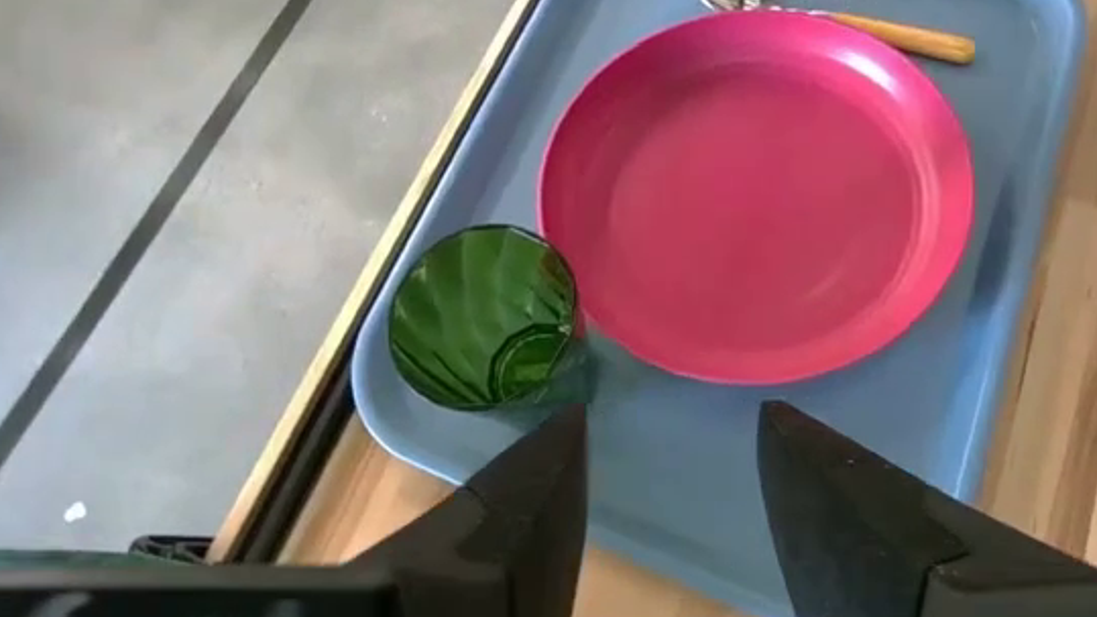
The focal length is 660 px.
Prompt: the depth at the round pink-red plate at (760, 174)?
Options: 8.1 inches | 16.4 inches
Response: 16.4 inches

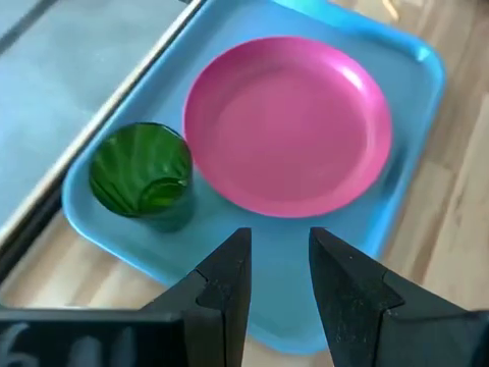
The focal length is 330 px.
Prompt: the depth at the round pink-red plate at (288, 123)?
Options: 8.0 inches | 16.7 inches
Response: 16.7 inches

